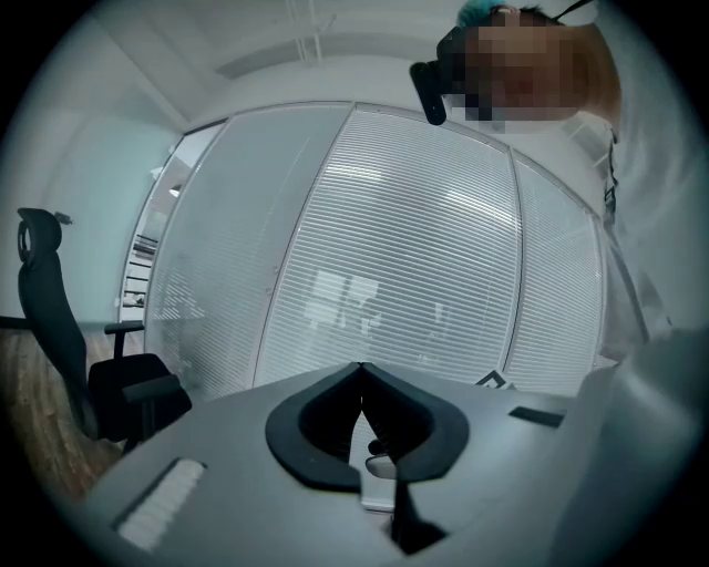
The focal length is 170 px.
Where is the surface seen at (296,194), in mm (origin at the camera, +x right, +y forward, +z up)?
(-294, 748, 440)

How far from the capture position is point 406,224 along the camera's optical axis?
697 mm

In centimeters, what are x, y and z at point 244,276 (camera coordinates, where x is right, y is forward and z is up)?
(-53.2, 71.3, 3.0)

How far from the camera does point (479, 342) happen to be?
0.61 m

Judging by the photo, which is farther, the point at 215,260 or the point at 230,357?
the point at 215,260

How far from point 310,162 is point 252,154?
45.8 centimetres

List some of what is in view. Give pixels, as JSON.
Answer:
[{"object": "glass wall", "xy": [421, 278]}]

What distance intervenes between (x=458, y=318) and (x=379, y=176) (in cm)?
75.0

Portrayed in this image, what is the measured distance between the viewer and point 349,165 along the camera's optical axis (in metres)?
0.75

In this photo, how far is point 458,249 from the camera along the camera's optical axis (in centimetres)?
66.7

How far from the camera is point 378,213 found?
71.1cm

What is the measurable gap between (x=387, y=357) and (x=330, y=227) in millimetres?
603

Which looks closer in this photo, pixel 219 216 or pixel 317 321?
pixel 317 321

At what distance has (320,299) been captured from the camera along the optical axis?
0.68 meters

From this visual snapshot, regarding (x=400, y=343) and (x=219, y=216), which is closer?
(x=400, y=343)

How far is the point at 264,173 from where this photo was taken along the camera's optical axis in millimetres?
782

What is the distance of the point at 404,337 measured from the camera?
2.097 ft

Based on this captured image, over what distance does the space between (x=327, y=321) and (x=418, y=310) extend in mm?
374
